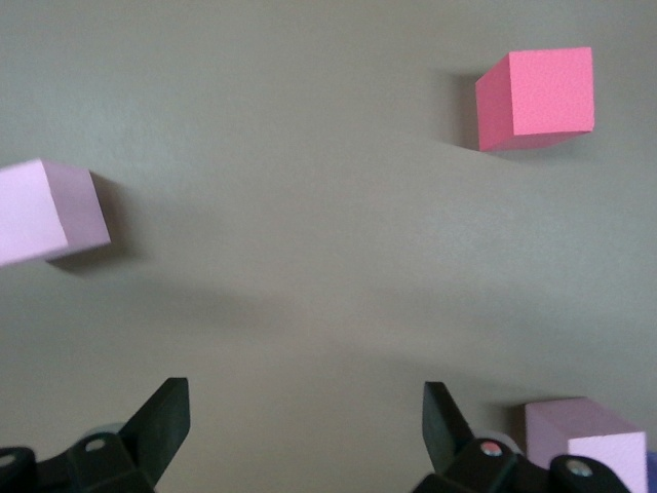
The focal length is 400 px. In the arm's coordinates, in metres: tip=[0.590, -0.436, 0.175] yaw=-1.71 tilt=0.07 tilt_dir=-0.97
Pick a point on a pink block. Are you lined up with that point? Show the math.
Pink block: pixel (535, 98)
Going straight down, the gripper lands at: (308, 315)
Gap right in the picture ≈ 0.166 m
Gap up in the picture ≈ 0.164 m
Picture right, in the arm's axes = (cos(yaw), sin(yaw)) = (cos(-1.71), sin(-1.71)) = (-0.139, -0.990)
Picture up, in the arm's axes = (-sin(yaw), cos(yaw)) = (0.990, -0.139)
Move = gap right · picture right + gap up · picture up = 0.166 · (-0.139, -0.990) + 0.164 · (0.990, -0.139) = (0.139, -0.187) m
Target = tip + move = (0.590, -0.436) + (0.139, -0.187) = (0.729, -0.623) m
Length of the move = √(0.139² + (-0.187)²) = 0.233 m
Lined up (within 0.02 m)? 0.233 ≥ 0.02, so no
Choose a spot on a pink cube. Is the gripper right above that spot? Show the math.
Pink cube: pixel (573, 426)
Going straight down, the gripper lands at: (308, 315)
Gap right in the picture ≈ 0.208 m
Gap up in the picture ≈ -0.088 m
Picture right, in the arm's axes = (cos(yaw), sin(yaw)) = (cos(-1.71), sin(-1.71)) = (-0.139, -0.990)
Picture up, in the arm's axes = (-sin(yaw), cos(yaw)) = (0.990, -0.139)
Move = gap right · picture right + gap up · picture up = 0.208 · (-0.139, -0.990) + (-0.088) · (0.990, -0.139) = (-0.116, -0.194) m
Target = tip + move = (0.590, -0.436) + (-0.116, -0.194) = (0.474, -0.630) m
Length of the move = √((-0.116)² + (-0.194)²) = 0.226 m
Lined up (within 0.02 m)? 0.226 ≥ 0.02, so no
